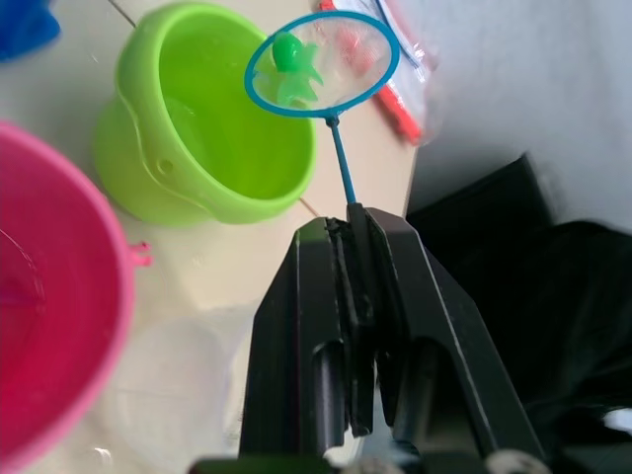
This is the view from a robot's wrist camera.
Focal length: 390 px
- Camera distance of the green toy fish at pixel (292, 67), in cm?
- Approximately 18.1 centimetres.
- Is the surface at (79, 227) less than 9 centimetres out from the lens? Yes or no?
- No.
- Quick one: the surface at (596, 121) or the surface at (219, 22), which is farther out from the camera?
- The surface at (596, 121).
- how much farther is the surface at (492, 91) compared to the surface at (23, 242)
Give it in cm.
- Approximately 63.4 centimetres.
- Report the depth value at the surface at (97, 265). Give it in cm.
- Approximately 16.1 centimetres.
